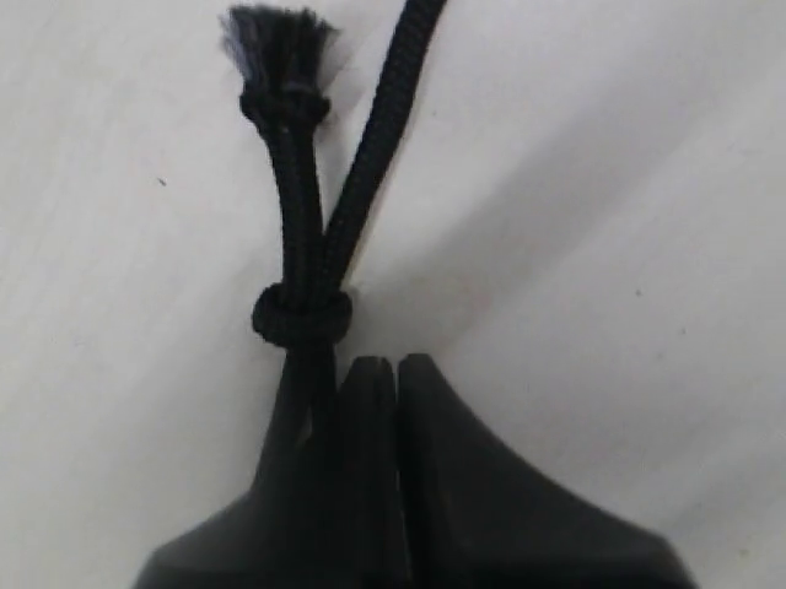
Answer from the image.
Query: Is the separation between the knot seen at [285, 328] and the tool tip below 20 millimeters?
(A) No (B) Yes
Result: A
